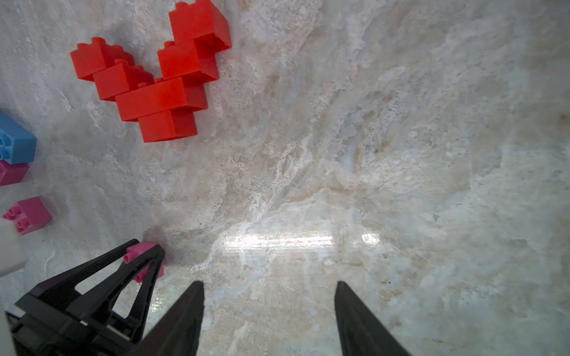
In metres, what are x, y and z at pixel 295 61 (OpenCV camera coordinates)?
(0.018, -0.086, 0.157)

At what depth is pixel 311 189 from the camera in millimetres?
176

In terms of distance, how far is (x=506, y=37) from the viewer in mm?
129

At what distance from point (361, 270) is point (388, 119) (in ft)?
0.41

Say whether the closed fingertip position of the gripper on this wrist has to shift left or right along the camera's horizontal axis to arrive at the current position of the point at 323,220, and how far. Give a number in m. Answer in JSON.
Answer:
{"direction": "right", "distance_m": 0.045}

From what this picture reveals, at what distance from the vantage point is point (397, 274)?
176mm

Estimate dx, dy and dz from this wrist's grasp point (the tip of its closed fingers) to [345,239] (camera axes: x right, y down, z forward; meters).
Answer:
(0.064, 0.000, 0.084)

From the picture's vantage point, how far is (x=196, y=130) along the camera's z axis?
18.5 cm

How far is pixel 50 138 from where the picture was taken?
0.749ft

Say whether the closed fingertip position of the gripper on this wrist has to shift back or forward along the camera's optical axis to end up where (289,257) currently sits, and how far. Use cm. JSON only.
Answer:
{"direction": "forward", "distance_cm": 10.0}

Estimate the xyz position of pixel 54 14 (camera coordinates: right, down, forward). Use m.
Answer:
(-0.212, -0.150, 0.194)

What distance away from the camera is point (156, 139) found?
0.535 ft

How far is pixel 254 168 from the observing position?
7.23 inches

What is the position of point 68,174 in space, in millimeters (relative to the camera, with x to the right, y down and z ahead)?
(-239, -5, 234)

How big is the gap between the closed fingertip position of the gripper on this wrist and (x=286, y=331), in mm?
158

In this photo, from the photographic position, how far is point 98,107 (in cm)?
20.5

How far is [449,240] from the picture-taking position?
161 mm

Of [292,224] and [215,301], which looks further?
[215,301]

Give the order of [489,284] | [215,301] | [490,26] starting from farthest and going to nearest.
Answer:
[215,301]
[489,284]
[490,26]

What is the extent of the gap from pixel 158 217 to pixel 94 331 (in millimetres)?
98

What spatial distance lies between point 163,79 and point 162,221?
0.14 metres

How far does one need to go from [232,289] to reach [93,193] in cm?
19.0

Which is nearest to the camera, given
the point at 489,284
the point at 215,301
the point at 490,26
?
the point at 490,26

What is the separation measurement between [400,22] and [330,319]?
244 millimetres

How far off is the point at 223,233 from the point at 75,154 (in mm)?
190

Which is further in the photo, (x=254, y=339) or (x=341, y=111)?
(x=254, y=339)

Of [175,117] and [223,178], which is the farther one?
[223,178]
